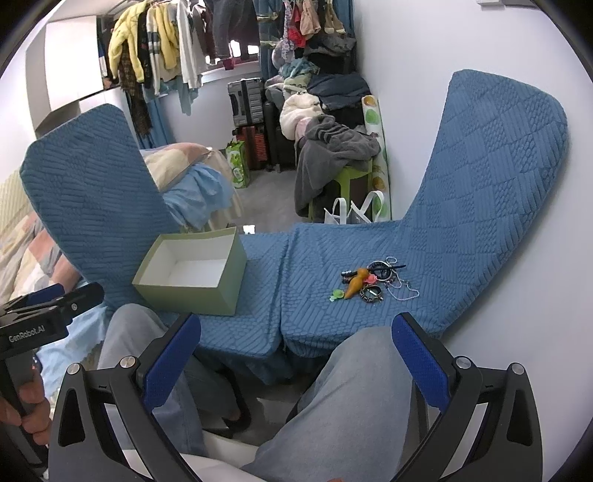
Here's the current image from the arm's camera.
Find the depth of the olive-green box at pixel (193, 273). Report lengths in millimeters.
Roughly 578mm.
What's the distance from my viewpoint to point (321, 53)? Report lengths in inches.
That's 47.5in.
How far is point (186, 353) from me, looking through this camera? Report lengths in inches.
About 3.6in from the camera.
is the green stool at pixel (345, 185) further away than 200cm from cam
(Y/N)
N
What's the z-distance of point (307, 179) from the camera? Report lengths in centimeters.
It's roughly 105.6cm from the lens.
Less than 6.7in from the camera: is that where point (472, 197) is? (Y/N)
N
